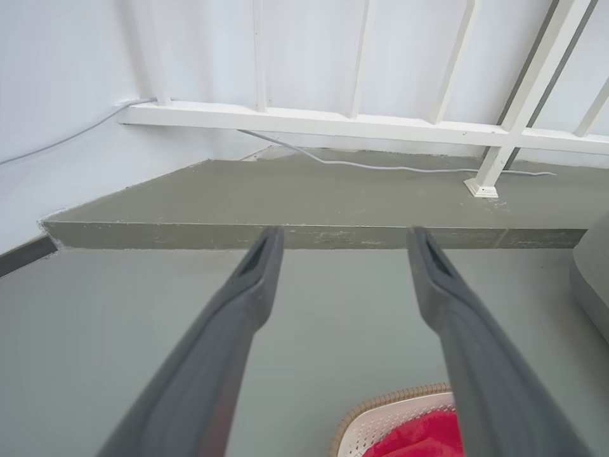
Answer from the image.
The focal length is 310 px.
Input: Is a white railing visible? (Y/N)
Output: Y.
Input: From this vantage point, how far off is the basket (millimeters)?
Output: 383
